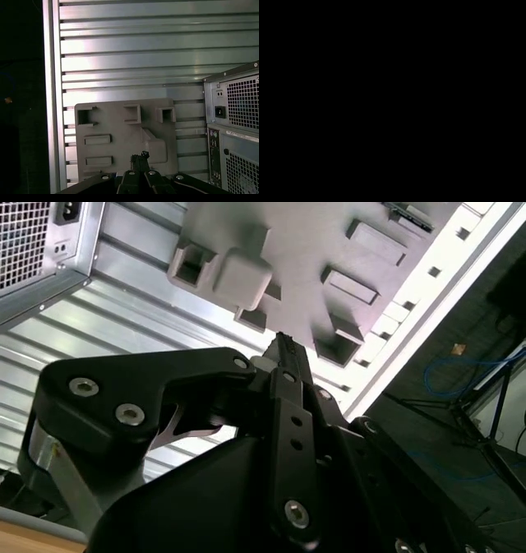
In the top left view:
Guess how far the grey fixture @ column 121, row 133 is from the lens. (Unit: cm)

34.8 cm

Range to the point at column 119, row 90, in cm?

35.8 cm

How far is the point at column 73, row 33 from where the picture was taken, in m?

0.362 m

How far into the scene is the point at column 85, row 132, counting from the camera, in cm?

34.7 cm

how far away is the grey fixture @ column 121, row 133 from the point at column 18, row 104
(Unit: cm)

113.5 cm

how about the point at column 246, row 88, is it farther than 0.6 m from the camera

No

